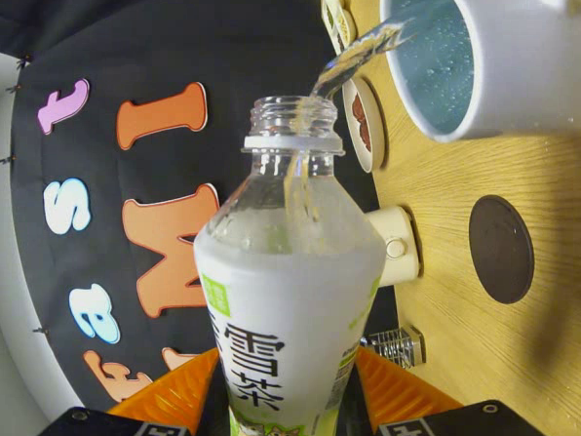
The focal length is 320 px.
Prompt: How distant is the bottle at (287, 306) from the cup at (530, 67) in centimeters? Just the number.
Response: 9.2

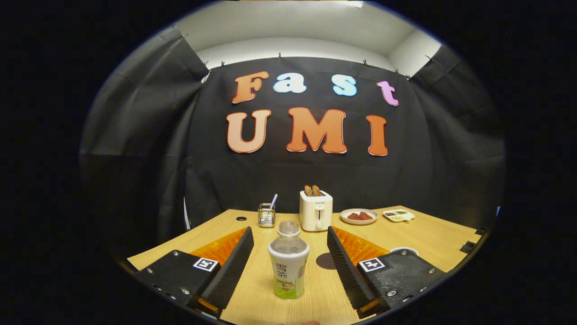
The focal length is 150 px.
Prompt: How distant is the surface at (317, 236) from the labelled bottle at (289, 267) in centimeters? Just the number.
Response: 30.5

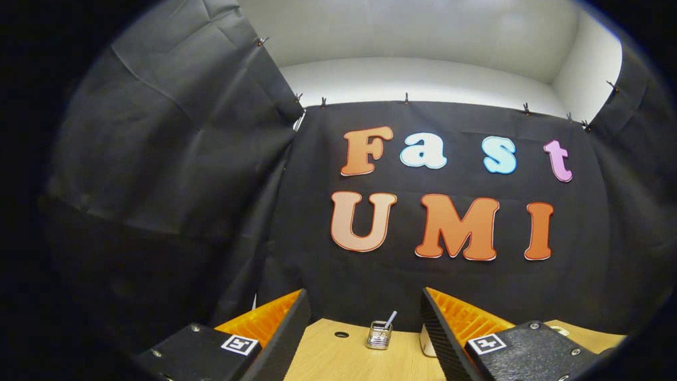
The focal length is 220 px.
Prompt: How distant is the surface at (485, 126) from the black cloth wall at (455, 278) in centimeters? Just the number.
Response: 93.2

